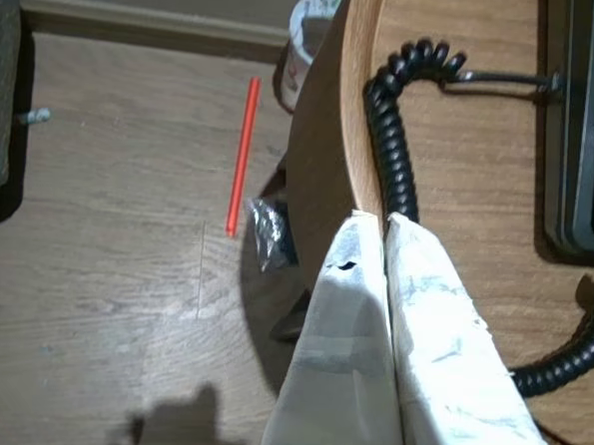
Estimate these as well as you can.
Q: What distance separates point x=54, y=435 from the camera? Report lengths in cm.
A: 80 centimeters
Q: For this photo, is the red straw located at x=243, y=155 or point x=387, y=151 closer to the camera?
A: point x=387, y=151
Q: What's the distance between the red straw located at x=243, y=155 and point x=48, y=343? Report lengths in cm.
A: 36 centimeters
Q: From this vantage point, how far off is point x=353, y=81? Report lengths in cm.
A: 31 centimeters
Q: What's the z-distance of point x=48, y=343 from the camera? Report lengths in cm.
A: 83 centimeters
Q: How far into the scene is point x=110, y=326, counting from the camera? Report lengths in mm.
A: 844 millimeters
